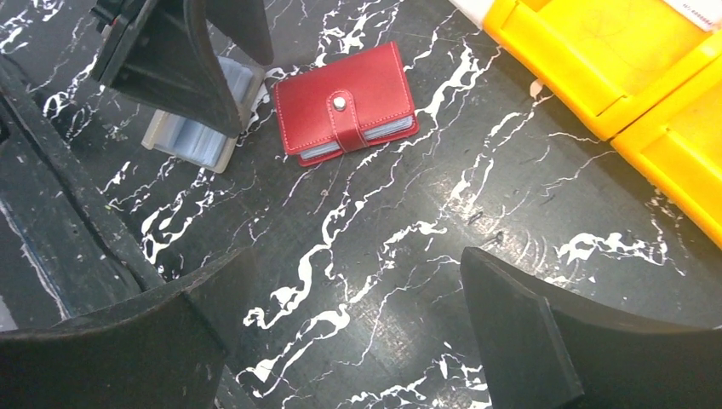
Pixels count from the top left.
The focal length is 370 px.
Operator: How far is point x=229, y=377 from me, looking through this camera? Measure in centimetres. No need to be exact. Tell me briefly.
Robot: Point x=229, y=377 sits 31 cm from the camera.
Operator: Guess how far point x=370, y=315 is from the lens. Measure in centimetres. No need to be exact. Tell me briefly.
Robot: From the lens, point x=370, y=315 is about 29 cm away.
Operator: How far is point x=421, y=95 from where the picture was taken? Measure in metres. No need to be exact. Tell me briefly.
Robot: The camera sees point x=421, y=95 at a depth of 0.30 m.
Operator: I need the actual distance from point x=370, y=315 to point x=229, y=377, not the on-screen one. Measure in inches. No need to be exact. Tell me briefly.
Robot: The segment joining point x=370, y=315 and point x=229, y=377 has a length of 5 in.
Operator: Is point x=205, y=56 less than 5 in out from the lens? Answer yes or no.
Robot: No.
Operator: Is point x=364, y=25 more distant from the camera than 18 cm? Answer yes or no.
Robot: Yes.
